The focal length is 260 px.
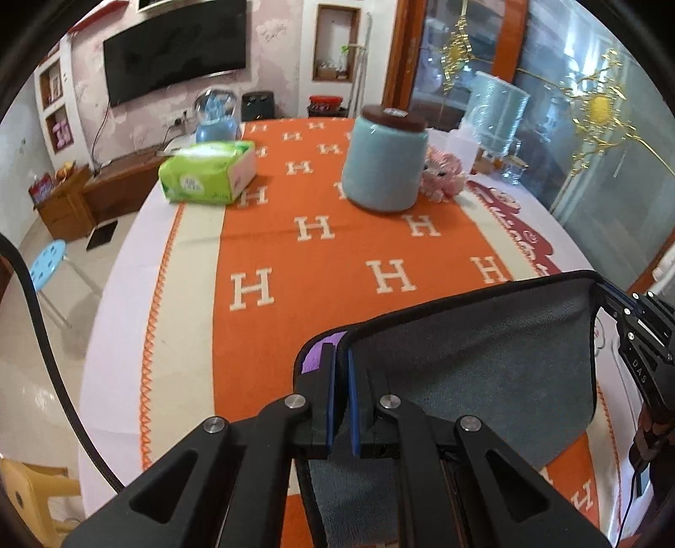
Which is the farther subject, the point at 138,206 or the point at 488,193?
the point at 138,206

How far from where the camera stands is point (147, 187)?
4.533 feet

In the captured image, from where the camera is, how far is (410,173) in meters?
0.31

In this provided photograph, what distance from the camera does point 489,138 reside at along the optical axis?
1.455 ft

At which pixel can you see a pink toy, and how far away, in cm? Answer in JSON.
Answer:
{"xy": [443, 177], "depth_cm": 36.9}

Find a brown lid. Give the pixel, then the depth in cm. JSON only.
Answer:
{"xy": [394, 119], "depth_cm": 26.1}

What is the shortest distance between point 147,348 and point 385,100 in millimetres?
1579

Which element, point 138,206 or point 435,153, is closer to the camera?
point 435,153

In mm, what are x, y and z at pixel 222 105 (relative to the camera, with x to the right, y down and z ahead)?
(-232, -368, 398)

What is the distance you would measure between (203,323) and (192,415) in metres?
0.09

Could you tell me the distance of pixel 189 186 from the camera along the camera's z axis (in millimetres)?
320

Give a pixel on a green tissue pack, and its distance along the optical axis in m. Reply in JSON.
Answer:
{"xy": [209, 173], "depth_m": 0.303}

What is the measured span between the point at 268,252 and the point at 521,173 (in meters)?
0.67

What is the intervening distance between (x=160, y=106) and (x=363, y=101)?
1.50m

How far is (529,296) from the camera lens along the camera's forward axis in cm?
14.3

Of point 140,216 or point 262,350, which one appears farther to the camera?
point 140,216

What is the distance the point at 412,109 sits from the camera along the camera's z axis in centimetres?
113.9

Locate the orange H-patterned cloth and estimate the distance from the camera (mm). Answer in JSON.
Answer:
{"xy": [317, 261], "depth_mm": 287}

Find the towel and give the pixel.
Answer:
[484, 371]

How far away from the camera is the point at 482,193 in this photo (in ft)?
1.48

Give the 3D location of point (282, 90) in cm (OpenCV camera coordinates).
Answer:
(-38.4, -139.8, 144.7)

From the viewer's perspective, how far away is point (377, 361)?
0.398 feet
